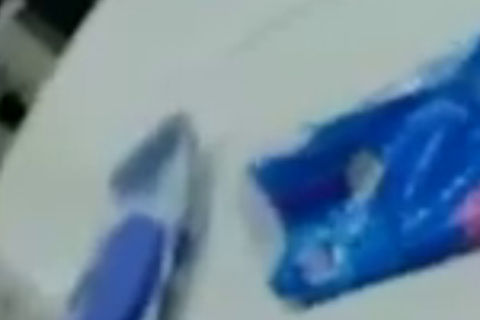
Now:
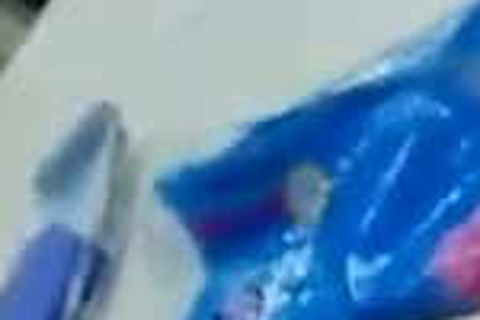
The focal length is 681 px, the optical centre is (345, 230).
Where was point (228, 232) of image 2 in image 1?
[302, 206]
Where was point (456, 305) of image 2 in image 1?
[468, 243]
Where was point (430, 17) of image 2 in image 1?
[449, 43]
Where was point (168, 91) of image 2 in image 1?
[226, 103]
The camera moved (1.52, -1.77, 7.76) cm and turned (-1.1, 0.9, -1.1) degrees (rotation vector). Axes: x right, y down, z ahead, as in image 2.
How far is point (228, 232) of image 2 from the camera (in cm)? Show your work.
Match in image 1: (302, 206)
Lens distortion: small
With the camera's turn undone = (302, 206) rotated by (1.1, -0.9, 1.1) degrees = (292, 192)
Parallax in x = 292 − 228 = 64 px
Pixels from centre = 292 − 345 = -53 px
Depth = (focal length × move right − pixels from centre × move ahead) ÷ parallax = (681 × 1.52 − (-53) × 7.76) ÷ 64 = (1035.12 − (-411.28)) ÷ 64 = 1446.4 ÷ 64 = 22.6 cm
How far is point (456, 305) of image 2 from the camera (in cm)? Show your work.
Match in image 1: (468, 243)
Lens distortion: small
With the camera's turn undone = (468, 243) rotated by (1.1, -0.9, 1.1) degrees = (457, 232)
Parallax in y = 232 − 305 = -73 px
Pixels from centre = 232 − 230 = 2 px
Depth = (focal length × move down − pixels from centre × move ahead) ÷ parallax = (681 × (-1.77) − 2 × 7.76) ÷ (-73) = (-1205.37 − 15.52) ÷ (-73) = -1220.89 ÷ (-73) = 16.7 cm
